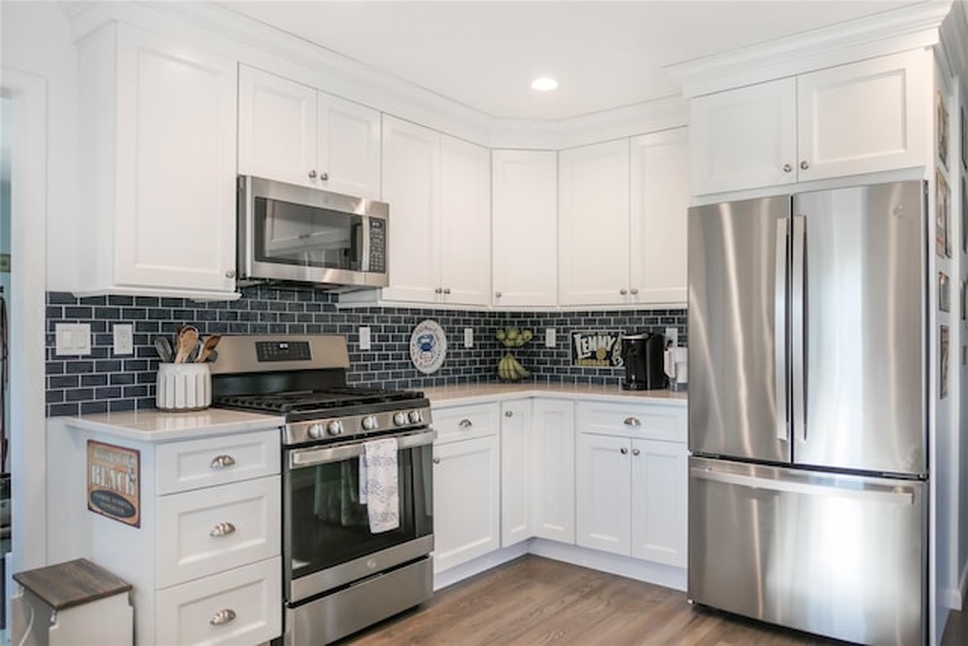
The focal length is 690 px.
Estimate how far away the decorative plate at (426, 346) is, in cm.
401.2
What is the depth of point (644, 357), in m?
3.695
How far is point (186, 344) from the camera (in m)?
2.689
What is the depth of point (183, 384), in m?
2.641
